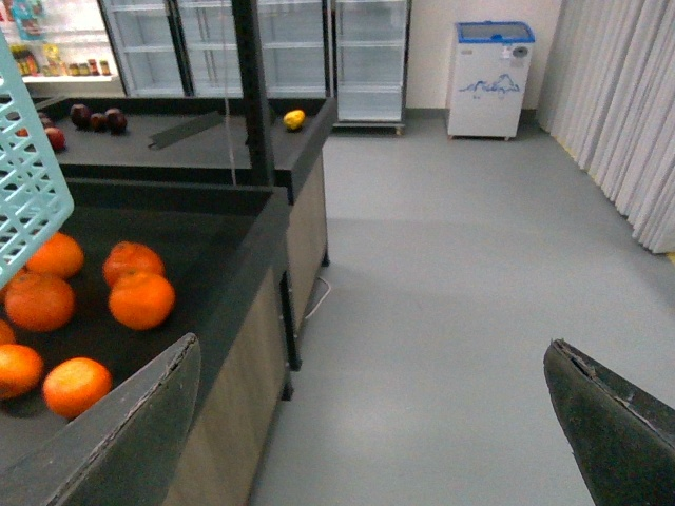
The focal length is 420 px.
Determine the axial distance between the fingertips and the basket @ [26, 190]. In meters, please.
0.275 meters from the fingertips.
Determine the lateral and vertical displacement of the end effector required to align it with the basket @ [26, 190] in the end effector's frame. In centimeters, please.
It's 28.7 centimeters to the left and 6.4 centimeters down.
